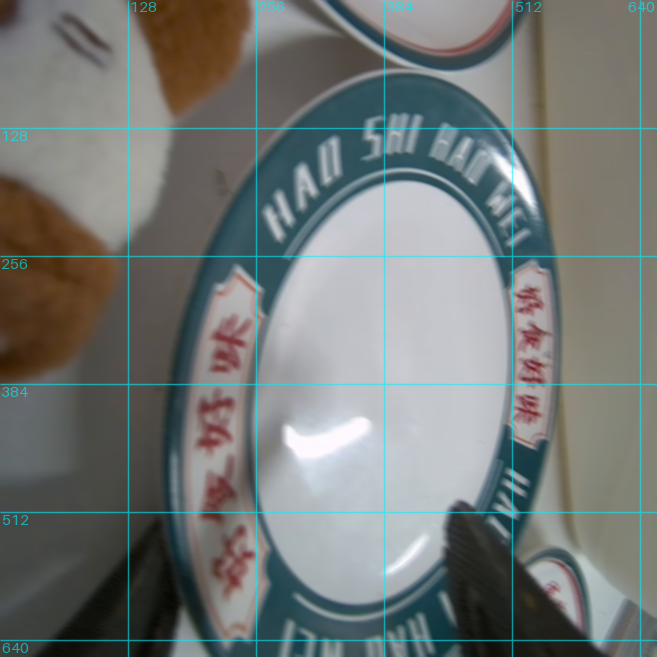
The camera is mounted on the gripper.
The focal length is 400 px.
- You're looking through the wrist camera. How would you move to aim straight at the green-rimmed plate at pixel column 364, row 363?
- 1.7 cm to the right, then 1.1 cm up
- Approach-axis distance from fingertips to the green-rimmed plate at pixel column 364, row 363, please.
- 4.4 cm
